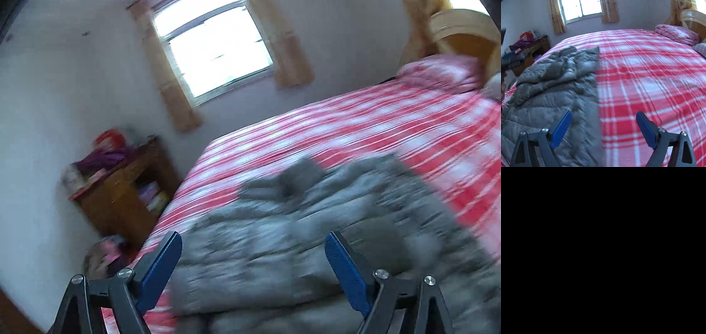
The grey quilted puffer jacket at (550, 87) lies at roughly 26.8 cm from the camera.
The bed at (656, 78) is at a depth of 24.7 cm.
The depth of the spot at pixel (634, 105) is 19.1 cm.
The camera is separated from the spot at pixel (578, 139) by 14.2 cm.
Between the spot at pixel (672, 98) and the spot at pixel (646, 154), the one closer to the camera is the spot at pixel (646, 154).
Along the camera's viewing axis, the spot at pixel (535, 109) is 21.0 cm out.
